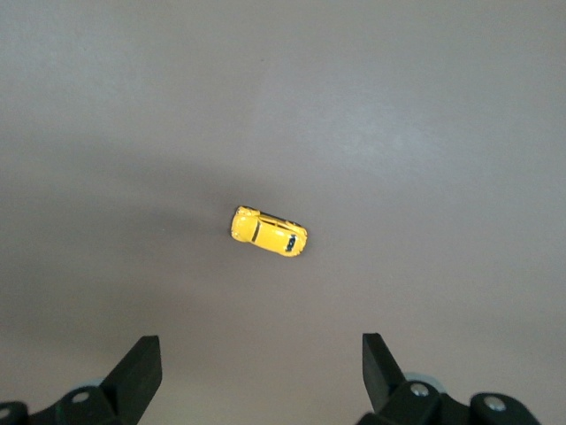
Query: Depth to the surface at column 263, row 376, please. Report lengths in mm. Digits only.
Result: 547
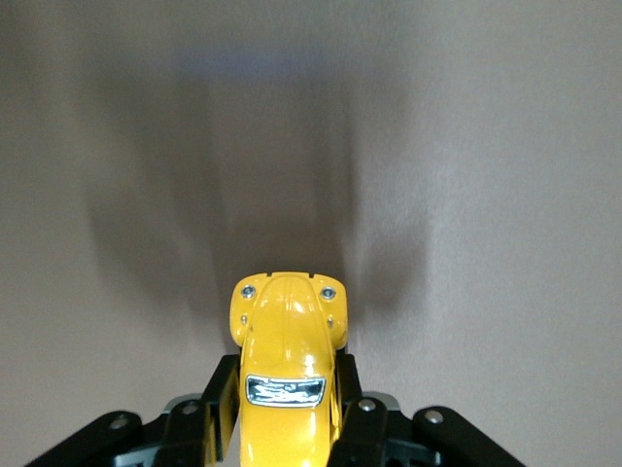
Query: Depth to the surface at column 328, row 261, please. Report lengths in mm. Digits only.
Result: 159
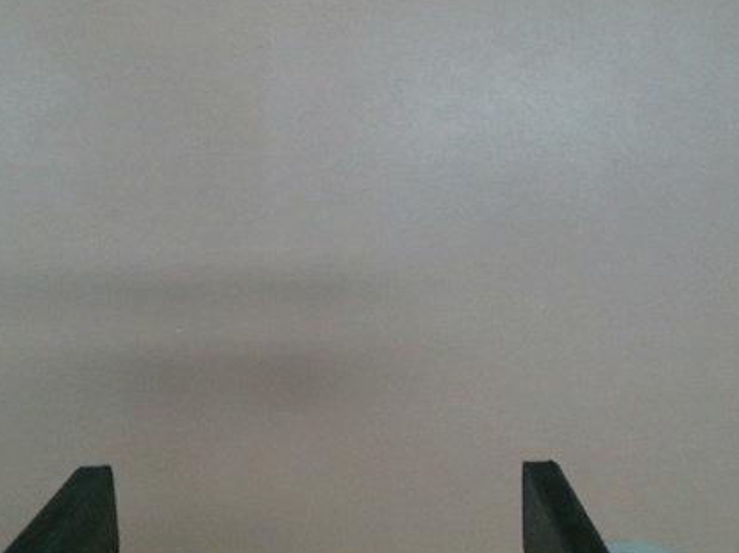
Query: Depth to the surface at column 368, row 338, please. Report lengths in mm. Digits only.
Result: 658
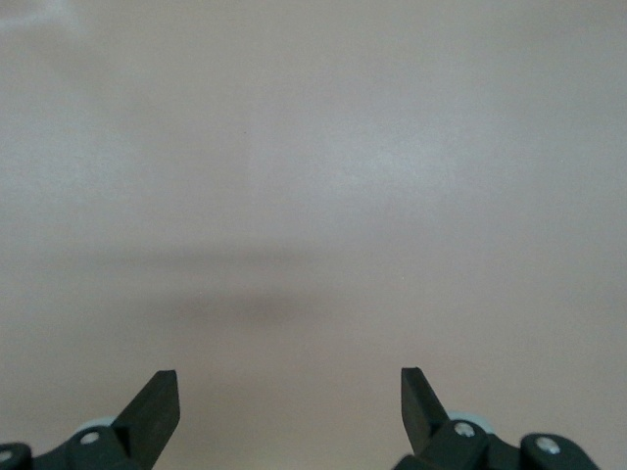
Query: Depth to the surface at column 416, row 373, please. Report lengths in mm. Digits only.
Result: 142
